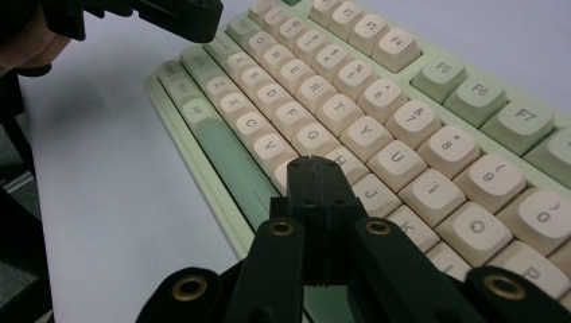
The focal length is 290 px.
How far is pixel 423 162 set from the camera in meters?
0.12

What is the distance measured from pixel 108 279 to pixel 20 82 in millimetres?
235

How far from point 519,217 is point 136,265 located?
17.0 cm

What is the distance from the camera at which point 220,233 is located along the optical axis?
153 mm

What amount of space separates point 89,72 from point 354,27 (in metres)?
0.23

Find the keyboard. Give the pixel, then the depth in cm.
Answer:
[350,101], 14.2 cm

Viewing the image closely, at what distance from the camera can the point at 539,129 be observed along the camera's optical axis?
0.11m

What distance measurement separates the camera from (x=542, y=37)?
0.593ft

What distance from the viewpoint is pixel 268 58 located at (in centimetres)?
17.3

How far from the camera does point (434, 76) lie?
0.437 ft

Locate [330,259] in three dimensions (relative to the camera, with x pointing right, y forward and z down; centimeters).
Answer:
(1.1, 7.3, 2.5)

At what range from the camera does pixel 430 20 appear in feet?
0.69

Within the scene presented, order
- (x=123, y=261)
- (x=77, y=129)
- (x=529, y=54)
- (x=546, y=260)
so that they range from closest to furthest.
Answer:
(x=546, y=260)
(x=123, y=261)
(x=529, y=54)
(x=77, y=129)

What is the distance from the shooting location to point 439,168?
118mm

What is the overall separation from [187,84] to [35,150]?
13.7 cm

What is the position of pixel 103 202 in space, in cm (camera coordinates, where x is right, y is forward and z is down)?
(-11.1, 17.8, 2.5)

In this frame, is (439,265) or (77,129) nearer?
(439,265)

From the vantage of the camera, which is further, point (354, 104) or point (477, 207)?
point (354, 104)
